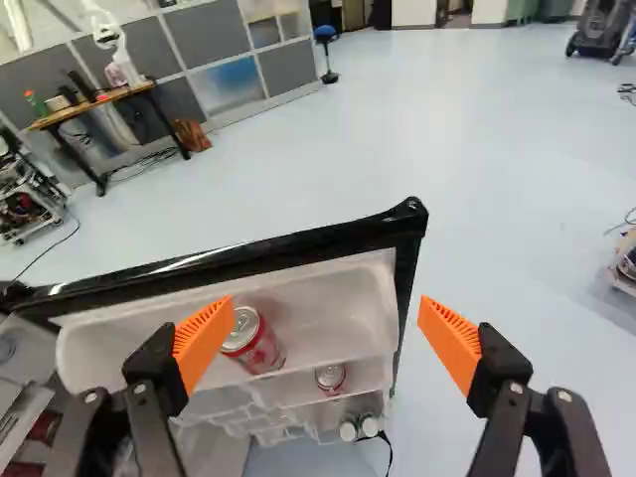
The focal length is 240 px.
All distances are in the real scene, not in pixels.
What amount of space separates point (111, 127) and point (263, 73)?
74.18 inches

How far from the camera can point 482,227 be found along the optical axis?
1.278 meters

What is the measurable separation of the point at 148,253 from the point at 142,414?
6.179 feet

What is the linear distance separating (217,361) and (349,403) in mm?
479

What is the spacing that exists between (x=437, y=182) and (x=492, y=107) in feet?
4.617

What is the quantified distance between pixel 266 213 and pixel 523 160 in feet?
5.996

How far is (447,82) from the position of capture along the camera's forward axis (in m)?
2.920

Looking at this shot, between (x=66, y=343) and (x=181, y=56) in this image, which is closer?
(x=66, y=343)

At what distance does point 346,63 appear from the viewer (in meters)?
4.519

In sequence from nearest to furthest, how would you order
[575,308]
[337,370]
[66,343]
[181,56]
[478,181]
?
[66,343]
[337,370]
[575,308]
[478,181]
[181,56]

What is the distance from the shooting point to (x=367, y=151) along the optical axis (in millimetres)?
2065

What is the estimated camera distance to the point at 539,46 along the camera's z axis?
3566 mm

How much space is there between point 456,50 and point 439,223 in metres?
4.563

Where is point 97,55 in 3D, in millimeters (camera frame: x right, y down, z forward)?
(-2139, -1803, 2072)

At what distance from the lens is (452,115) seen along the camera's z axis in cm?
226.9

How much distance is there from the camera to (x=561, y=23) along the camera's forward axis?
4.666m

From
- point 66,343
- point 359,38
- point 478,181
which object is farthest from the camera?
point 359,38

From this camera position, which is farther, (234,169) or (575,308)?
(234,169)

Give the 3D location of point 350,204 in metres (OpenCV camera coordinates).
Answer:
(0.147, -0.304, 1.595)

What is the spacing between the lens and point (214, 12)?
247.8 cm

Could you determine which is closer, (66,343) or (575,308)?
(66,343)

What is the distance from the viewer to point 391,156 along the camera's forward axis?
6.367 ft

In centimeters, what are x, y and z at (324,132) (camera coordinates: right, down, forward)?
(-4.3, -123.5, 249.9)
